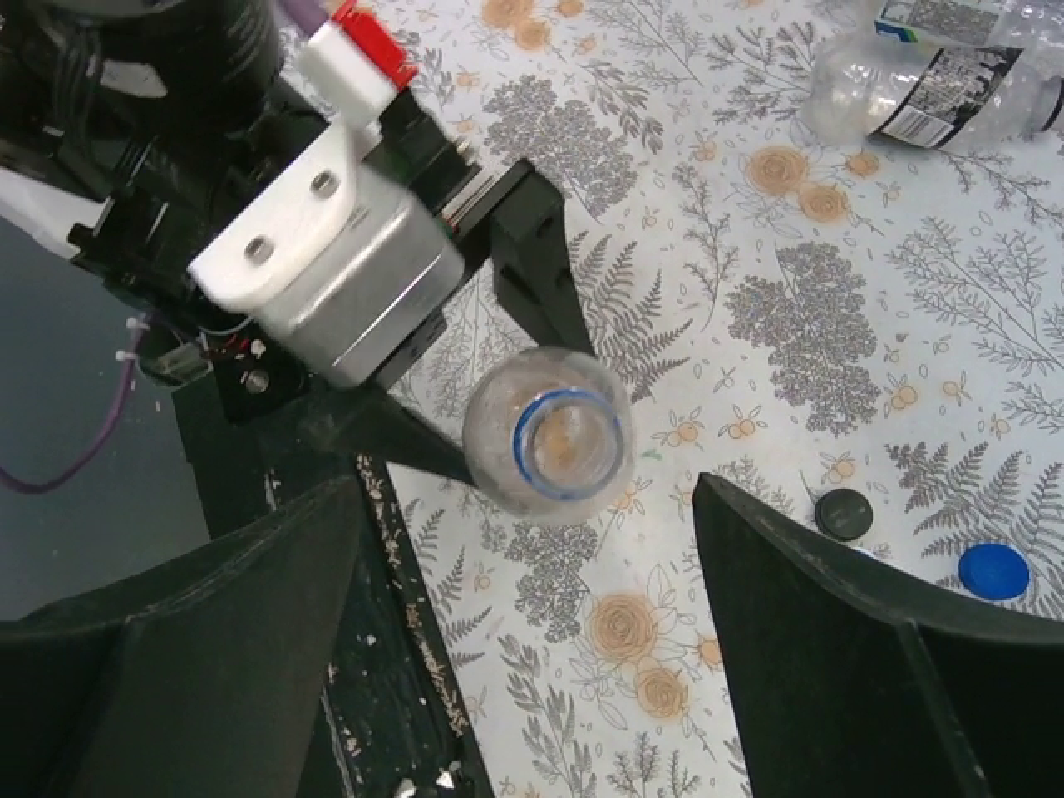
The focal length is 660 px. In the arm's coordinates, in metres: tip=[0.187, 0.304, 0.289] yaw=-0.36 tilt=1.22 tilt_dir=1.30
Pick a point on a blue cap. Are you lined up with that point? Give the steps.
Blue cap: at (991, 569)
Where the gripper would land, going straight down: (563, 522)
Offset right in the image ~ 0.194 m
Offset up in the image ~ 0.001 m
Image right, in the arm's axes = (cos(yaw), sin(yaw)) = (cos(-0.36), sin(-0.36)) = (0.936, -0.352)
Image up, in the arm's axes = (-sin(yaw), cos(yaw)) = (0.352, 0.936)
Move = offset right * image right + offset up * image up = 0.194 * (0.936, -0.352) + 0.001 * (0.352, 0.936) = (0.182, -0.067) m
Target = tip + move = (0.187, 0.304) + (0.182, -0.067) = (0.369, 0.237) m
Length of the move = sqrt(0.182**2 + (-0.067)**2) = 0.194 m
Lined up (within 0.02 m)? 0.194 >= 0.02, so no
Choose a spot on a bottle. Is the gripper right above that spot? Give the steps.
Bottle: at (549, 444)
Where the gripper would land, going straight down: (563, 522)
Offset right in the image ~ -0.001 m
Offset up in the image ~ 0.020 m
Image right, in the arm's axes = (cos(yaw), sin(yaw)) = (cos(-0.36), sin(-0.36)) = (0.936, -0.352)
Image up, in the arm's axes = (-sin(yaw), cos(yaw)) = (0.352, 0.936)
Move = offset right * image right + offset up * image up = -0.001 * (0.936, -0.352) + 0.020 * (0.352, 0.936) = (0.006, 0.019) m
Target = tip + move = (0.187, 0.304) + (0.006, 0.019) = (0.193, 0.323) m
Length of the move = sqrt(0.006**2 + 0.019**2) = 0.01992 m
Lined up (within 0.02 m)? 0.01992 < 0.02, so yes
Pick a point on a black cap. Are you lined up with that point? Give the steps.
Black cap: at (843, 511)
Where the gripper would land, going straight down: (563, 522)
Offset right in the image ~ 0.124 m
Offset up in the image ~ 0.036 m
Image right, in the arm's axes = (cos(yaw), sin(yaw)) = (cos(-0.36), sin(-0.36)) = (0.936, -0.352)
Image up, in the arm's axes = (-sin(yaw), cos(yaw)) = (0.352, 0.936)
Move = offset right * image right + offset up * image up = 0.124 * (0.936, -0.352) + 0.036 * (0.352, 0.936) = (0.129, -0.010) m
Target = tip + move = (0.187, 0.304) + (0.129, -0.010) = (0.316, 0.294) m
Length of the move = sqrt(0.129**2 + (-0.010)**2) = 0.129 m
Lined up (within 0.02 m)? 0.129 >= 0.02, so no
